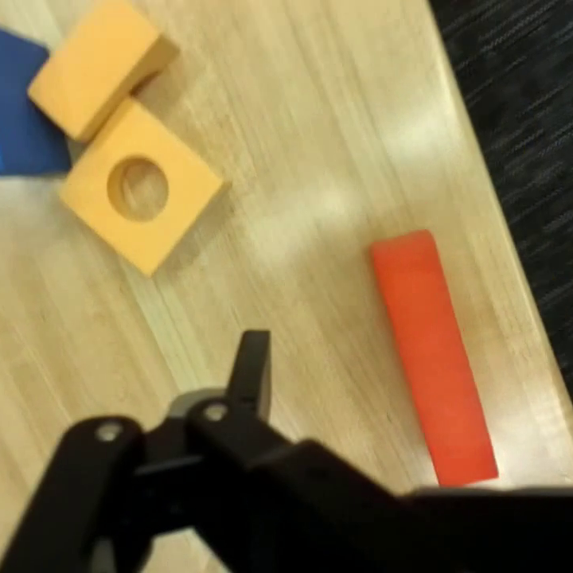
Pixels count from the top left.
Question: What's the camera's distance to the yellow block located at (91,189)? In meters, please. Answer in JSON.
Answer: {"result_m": 0.349}

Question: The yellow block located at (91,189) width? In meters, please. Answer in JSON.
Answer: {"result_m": 0.077}

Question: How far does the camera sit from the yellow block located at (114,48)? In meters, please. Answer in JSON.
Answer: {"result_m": 0.323}

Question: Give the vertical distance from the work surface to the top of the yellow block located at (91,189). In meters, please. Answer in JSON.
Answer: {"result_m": 0.028}

